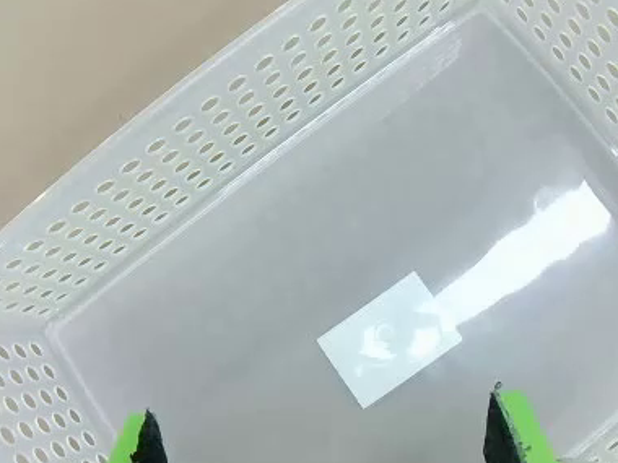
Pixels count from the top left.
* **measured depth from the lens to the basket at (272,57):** 200 mm
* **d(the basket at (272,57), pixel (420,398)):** 145 mm
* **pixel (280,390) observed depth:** 240 mm
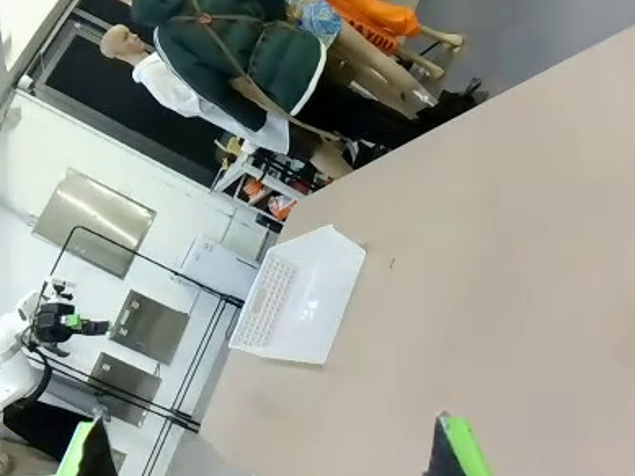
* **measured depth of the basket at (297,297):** 1093 mm
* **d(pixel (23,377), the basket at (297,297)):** 676 mm
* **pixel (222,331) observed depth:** 4340 mm
